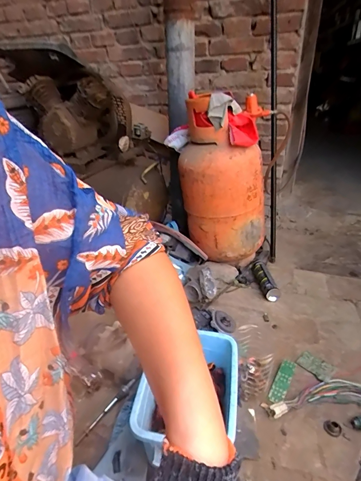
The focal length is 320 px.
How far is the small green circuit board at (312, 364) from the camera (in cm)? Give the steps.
Opposite edges: (298, 357), (331, 376)
Real span: about 10.6 cm
Apparent span = sqrt((331 - 298)^2 + (376 - 357)^2) = 38 px
Distance = focal length * real span / apparent span = 320 * 10.6 / 38 = 89.3 cm
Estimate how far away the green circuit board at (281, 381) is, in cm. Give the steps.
Opposite edges: (290, 360), (273, 403)
Real span: about 11.8 cm
Apparent span = sqrt((290 - 273)^2 + (403 - 360)^2) = 46 px
Distance = focal length * real span / apparent span = 320 * 11.8 / 46 = 82.1 cm
